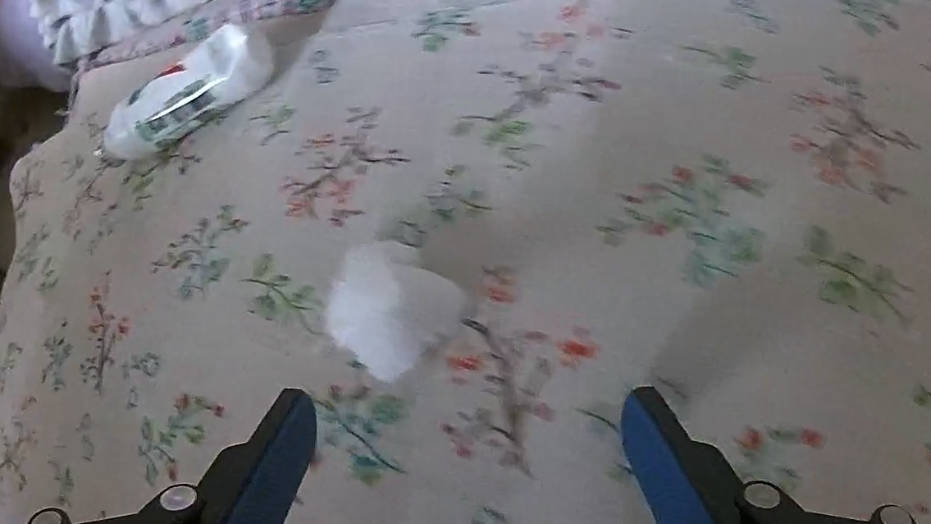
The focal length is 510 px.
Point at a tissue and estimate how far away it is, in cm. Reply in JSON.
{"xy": [386, 315], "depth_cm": 13.9}
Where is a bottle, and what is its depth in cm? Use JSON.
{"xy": [193, 89], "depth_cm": 20.7}
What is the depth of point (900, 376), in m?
0.107
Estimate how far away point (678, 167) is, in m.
0.152
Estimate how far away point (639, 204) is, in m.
0.150
